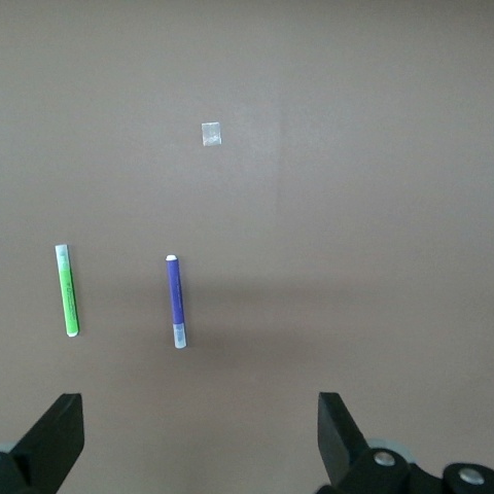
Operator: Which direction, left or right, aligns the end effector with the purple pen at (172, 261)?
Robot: That's left.
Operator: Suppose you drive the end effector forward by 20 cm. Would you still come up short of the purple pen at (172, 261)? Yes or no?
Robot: Yes
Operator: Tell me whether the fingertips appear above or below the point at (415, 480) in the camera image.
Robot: In the camera image, the fingertips are above the point at (415, 480).
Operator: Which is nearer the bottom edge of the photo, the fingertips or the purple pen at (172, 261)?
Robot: The fingertips are nearer the bottom of the photo than the purple pen at (172, 261).
